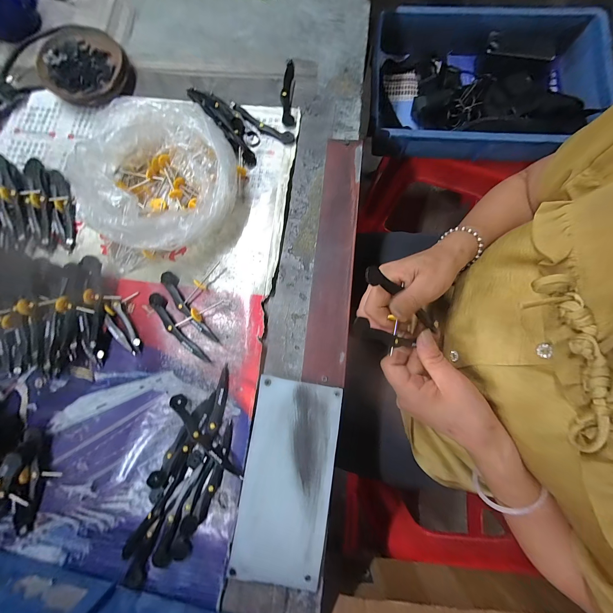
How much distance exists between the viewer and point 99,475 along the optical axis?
0.294 m

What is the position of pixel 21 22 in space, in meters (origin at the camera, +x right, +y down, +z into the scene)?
(-0.426, -0.424, 0.386)

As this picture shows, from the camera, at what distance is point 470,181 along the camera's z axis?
1.830ft

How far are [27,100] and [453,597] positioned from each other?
35.98 inches

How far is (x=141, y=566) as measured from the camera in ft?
0.897

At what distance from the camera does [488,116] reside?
483 mm

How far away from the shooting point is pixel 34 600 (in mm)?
233

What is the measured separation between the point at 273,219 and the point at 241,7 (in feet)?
1.192

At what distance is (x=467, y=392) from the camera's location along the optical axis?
23.8cm

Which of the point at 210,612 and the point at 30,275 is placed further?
the point at 30,275

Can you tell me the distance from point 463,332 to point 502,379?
6.1 cm

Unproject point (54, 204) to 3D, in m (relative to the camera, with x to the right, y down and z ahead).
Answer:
(-0.333, -0.134, 0.341)

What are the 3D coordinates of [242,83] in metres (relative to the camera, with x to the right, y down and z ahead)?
(-0.095, -0.328, 0.381)

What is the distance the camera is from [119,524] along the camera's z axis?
0.932 ft

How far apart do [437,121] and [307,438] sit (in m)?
0.627

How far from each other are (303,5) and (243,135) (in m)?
0.244

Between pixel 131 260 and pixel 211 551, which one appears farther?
pixel 131 260

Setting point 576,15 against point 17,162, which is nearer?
point 17,162

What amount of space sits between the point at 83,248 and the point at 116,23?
14.52 inches

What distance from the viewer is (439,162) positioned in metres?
0.544

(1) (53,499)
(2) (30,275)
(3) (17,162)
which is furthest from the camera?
(3) (17,162)

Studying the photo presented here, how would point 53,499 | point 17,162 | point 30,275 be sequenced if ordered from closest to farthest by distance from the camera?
point 53,499
point 30,275
point 17,162

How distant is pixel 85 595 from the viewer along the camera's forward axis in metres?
0.248
